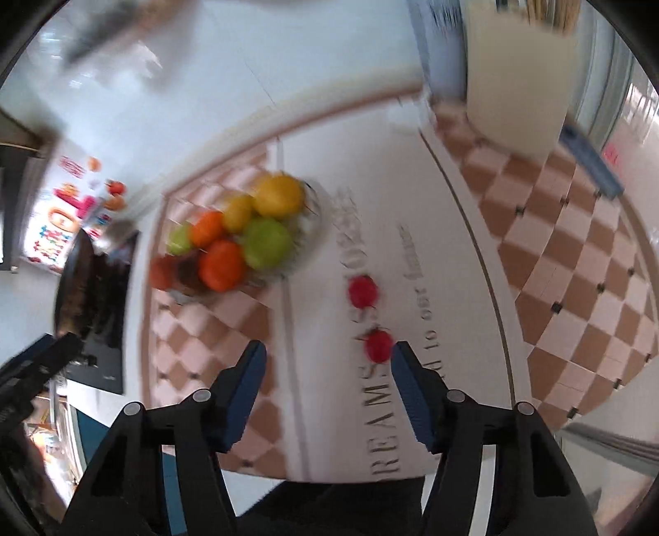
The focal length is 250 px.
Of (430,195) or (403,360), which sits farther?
(430,195)

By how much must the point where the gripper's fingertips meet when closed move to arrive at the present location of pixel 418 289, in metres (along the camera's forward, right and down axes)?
(0.117, 0.092, -0.027)

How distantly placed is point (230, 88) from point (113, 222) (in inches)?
20.61

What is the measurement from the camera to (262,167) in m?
0.393

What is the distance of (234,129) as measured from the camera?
405 millimetres

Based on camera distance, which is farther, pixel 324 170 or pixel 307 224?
pixel 324 170

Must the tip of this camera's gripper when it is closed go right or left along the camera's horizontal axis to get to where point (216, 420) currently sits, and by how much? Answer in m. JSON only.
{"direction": "left", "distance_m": 0.035}

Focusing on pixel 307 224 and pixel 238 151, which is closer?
pixel 307 224

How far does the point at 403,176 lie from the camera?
0.965 feet

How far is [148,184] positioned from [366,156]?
1.682ft

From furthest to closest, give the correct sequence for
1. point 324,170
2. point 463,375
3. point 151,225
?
1. point 151,225
2. point 324,170
3. point 463,375

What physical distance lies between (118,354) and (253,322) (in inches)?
15.80

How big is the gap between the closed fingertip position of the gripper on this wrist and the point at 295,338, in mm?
154

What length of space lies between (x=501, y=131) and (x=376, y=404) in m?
0.363

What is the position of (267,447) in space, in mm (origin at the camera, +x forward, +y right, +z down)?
(245, -70, 196)

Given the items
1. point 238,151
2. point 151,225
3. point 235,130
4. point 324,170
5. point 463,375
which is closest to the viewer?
point 463,375

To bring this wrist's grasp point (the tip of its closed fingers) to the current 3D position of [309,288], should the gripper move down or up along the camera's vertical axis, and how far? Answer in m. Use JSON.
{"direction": "up", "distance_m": 0.027}

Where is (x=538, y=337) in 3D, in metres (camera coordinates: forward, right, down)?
(0.185, 0.213, 0.057)

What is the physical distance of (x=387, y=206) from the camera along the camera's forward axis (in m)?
0.288

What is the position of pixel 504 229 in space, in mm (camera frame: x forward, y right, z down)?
(229, 198, -56)

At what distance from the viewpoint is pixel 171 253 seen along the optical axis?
34.0cm

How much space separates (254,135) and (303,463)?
1.751ft

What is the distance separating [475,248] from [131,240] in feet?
2.398

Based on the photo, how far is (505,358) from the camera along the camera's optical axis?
194 mm

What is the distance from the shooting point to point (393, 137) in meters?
0.320

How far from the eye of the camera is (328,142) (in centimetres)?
35.9

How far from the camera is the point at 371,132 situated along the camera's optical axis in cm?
33.7
